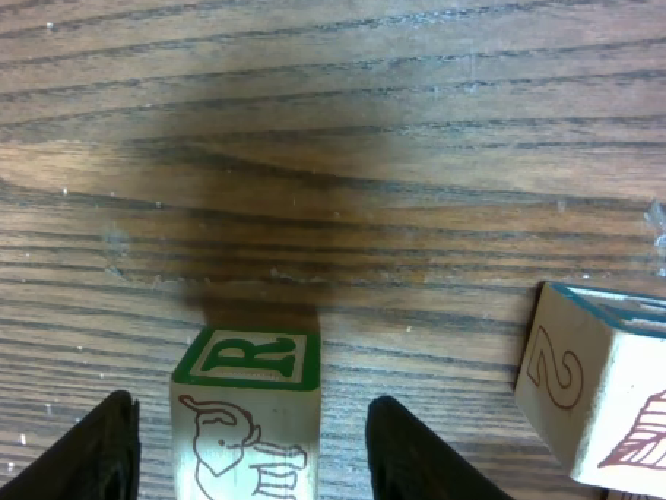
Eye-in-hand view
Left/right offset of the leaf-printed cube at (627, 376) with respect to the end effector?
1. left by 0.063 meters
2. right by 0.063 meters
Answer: 2.
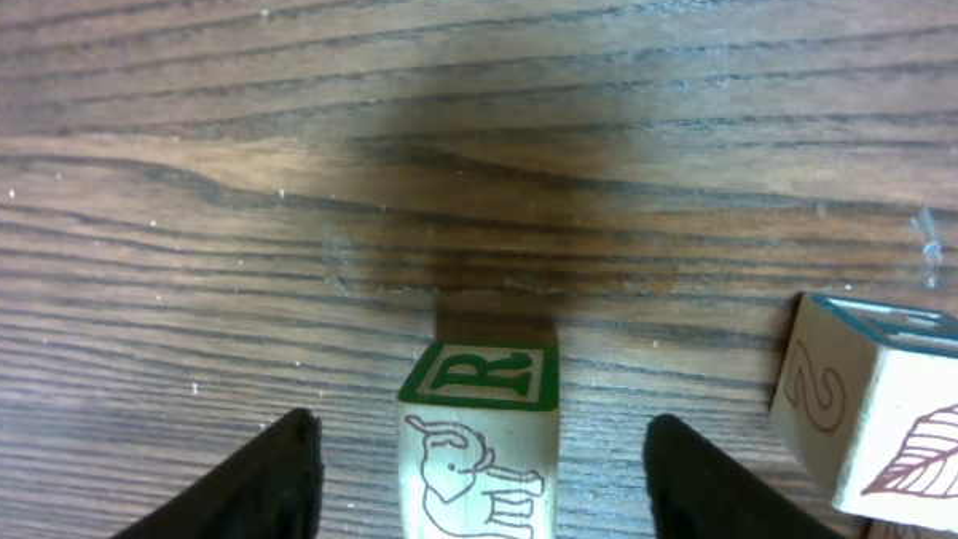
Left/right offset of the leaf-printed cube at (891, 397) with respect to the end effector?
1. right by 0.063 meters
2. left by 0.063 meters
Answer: 1.
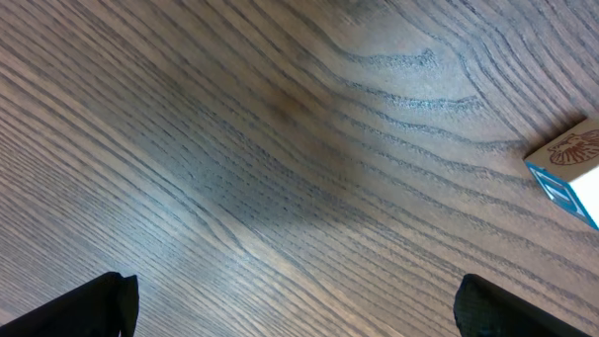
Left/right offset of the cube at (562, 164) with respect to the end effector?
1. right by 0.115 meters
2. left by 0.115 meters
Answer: 1.
